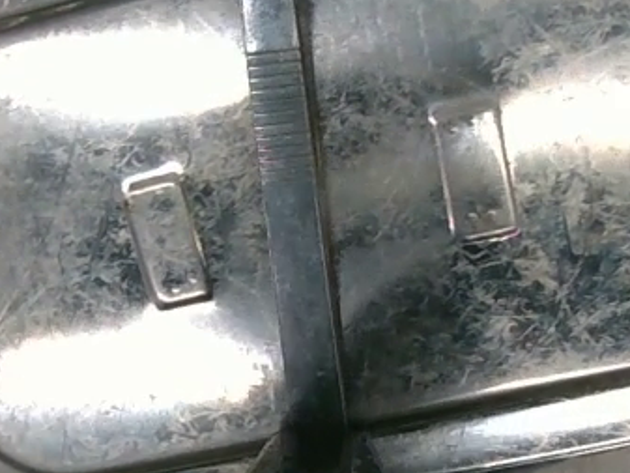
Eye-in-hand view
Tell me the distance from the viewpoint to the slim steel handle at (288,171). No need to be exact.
roughly 14cm
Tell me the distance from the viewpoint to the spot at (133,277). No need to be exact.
roughly 15cm
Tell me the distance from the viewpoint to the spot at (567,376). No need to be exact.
roughly 14cm
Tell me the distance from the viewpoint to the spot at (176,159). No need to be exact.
roughly 14cm
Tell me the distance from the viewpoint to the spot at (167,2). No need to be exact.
roughly 14cm
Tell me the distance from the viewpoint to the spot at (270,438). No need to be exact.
roughly 15cm
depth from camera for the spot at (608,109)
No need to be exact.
roughly 13cm
